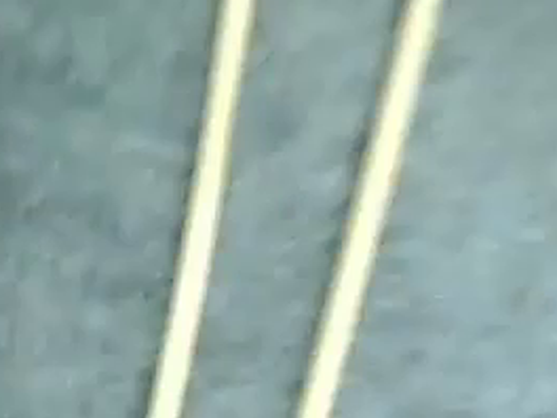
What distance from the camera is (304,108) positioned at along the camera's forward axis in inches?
8.15

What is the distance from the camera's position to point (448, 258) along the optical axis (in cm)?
20.6

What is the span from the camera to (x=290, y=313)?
0.203 m

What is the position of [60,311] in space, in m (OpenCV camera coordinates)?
(-0.046, 0.021, 0.200)

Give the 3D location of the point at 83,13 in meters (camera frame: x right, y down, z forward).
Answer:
(-0.041, -0.041, 0.207)

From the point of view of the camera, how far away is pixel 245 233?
0.670 ft

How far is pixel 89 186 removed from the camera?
20.3 cm

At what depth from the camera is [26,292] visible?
0.200 metres

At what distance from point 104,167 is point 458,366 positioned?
87mm

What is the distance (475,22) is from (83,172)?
3.57 inches

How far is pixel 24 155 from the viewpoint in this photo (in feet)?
0.666

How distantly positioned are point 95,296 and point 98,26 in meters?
0.057

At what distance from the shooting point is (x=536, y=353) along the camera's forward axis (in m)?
0.205

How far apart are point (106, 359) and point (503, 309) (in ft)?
0.283

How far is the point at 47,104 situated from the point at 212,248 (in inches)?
1.78

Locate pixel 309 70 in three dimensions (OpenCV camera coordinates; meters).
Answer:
(0.007, -0.030, 0.208)

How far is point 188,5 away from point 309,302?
0.068 metres

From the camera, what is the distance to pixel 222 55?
20.7cm
